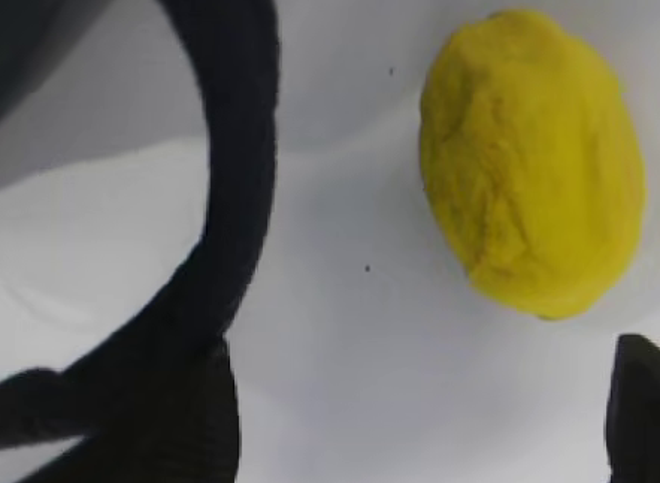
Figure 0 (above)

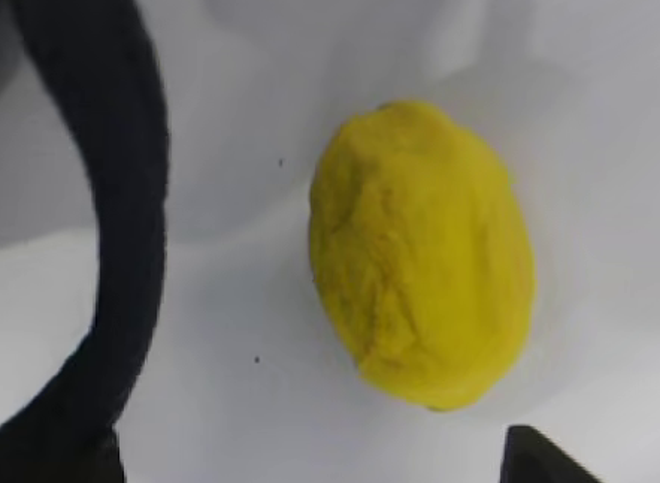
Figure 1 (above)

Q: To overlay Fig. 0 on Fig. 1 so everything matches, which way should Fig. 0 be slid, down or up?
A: down
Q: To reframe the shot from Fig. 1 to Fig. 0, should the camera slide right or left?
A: left
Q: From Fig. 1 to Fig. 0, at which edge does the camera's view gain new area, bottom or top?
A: bottom
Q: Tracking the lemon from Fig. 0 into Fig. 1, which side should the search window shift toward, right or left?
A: left
